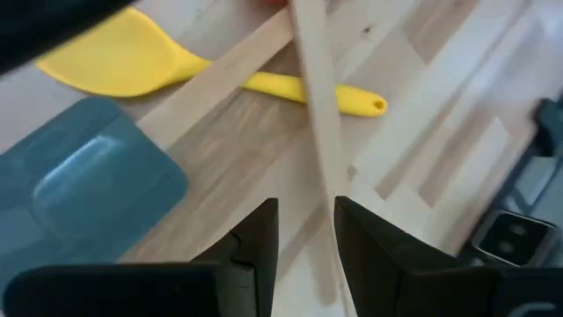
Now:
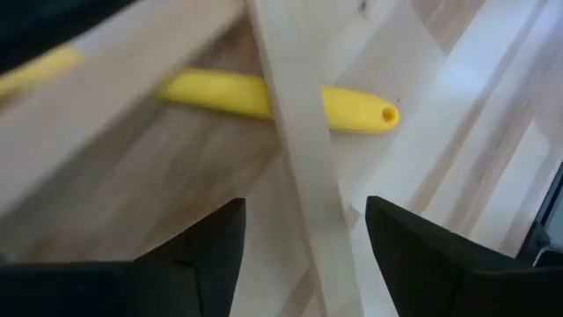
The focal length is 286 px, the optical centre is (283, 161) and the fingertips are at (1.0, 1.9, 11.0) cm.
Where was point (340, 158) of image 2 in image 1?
[346, 131]
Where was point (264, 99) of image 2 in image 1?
[301, 90]
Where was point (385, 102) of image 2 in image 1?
[377, 96]
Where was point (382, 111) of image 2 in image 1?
[374, 102]
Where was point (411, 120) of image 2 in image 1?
[396, 109]
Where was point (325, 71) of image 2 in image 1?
[339, 73]
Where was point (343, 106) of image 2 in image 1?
[349, 98]
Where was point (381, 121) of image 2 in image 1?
[374, 109]
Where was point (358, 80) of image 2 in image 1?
[361, 79]
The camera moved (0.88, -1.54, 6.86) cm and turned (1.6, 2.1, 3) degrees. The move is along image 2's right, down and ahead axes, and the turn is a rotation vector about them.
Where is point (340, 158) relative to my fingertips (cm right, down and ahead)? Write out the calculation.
In image 1: (346, 131)
Lens distortion: small
Without the rotation = (346, 131) rotated by (-1.6, -2.1, -3) degrees = (334, 136)
Shift in y = 136 − 158 = -22 px
Pixels from centre = 136 − 161 = -25 px
Depth = (focal length × move down − pixels from centre × move ahead) ÷ shift = (286 × (-1.54) − (-25) × 6.86) ÷ (-22) = (-440.44 − (-171.5)) ÷ (-22) = -268.94 ÷ (-22) = 12.2 cm
Right of the camera = (x − centre x) × depth ÷ focal length = (340 − 283) × 12.2 ÷ 286 = 2.4 cm
Down from the camera = (y − centre y) × depth ÷ focal length = (158 − 161) × 12.2 ÷ 286 = -0.1 cm
From the fingertips = (right, down, depth) − fingertips = (2.4, -0.1, 12.2) − (1.0, 1.9, 11.0) = (1.4, -2.0, 1.2) cm
Is that point where the fingertips would close? no
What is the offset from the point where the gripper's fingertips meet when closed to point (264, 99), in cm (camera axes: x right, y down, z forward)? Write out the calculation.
In image 1: (301, 90)
Lens distortion: small
Without the rotation = (301, 90) rotated by (-1.6, -2.1, -3) degrees = (287, 98)
Shift in x = 287 − 264 = 23 px
Pixels from centre = 287 − 283 = 4 px
Depth = (focal length × move right − pixels from centre × move ahead) ÷ shift = (286 × 0.88 − 4 × 6.86) ÷ 23 = (251.68 − 27.44) ÷ 23 = 224.24 ÷ 23 = 9.7 cm
Right of the camera = (x − centre x) × depth ÷ focal length = (264 − 283) × 9.7 ÷ 286 = -0.6 cm
Down from the camera = (y − centre y) × depth ÷ focal length = (99 − 161) × 9.7 ÷ 286 = -2.1 cm
From the fingertips = (right, down, depth) − fingertips = (-0.6, -2.1, 9.7) − (1.0, 1.9, 11.0) = (-1.6, -4.0, -1.3) cm
Is that point where the fingertips would close? no
